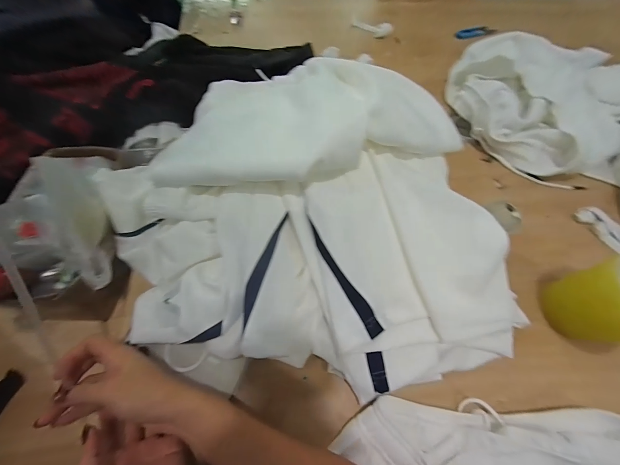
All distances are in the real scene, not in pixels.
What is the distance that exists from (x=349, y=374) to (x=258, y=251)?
7.35 inches

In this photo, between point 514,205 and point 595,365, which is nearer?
point 595,365

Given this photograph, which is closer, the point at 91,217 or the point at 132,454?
the point at 132,454

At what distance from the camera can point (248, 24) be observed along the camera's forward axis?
2.165ft

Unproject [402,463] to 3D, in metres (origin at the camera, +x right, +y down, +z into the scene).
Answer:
(0.100, 0.251, 0.294)

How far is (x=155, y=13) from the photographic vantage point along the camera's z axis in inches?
68.46

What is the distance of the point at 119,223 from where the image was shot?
367mm

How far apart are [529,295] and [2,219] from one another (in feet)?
2.398

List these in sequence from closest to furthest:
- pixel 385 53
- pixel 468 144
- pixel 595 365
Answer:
pixel 595 365, pixel 468 144, pixel 385 53

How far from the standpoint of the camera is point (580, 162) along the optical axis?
455mm

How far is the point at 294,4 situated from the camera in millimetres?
703

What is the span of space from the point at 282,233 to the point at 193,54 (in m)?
0.421

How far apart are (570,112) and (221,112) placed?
604mm

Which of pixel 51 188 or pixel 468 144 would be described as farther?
pixel 468 144

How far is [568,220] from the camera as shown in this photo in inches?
18.06

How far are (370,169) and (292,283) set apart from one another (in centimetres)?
18.1

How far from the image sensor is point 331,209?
0.342m

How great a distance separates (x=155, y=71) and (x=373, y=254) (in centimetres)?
46.7

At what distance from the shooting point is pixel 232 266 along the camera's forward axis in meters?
0.332

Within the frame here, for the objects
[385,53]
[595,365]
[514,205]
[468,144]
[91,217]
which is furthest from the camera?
[385,53]

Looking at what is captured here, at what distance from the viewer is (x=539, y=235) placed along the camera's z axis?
447mm

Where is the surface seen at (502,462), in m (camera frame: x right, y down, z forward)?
(0.205, 0.245, 0.287)

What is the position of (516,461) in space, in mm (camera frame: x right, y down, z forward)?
(221, 246, 289)
